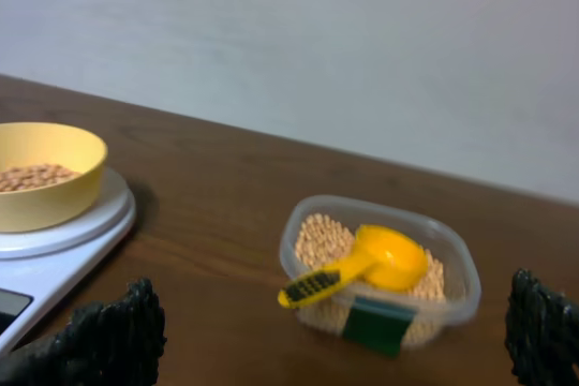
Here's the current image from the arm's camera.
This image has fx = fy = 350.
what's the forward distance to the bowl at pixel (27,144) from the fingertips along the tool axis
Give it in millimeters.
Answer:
Roughly 231 millimeters.
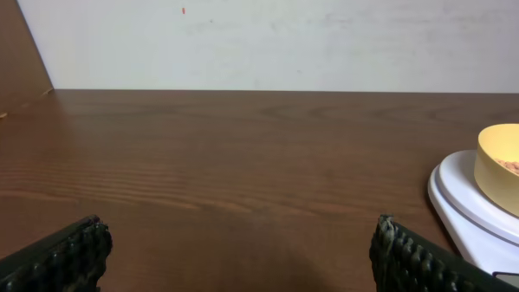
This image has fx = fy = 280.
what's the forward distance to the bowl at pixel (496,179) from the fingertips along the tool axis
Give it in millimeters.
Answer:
Roughly 134 millimeters.
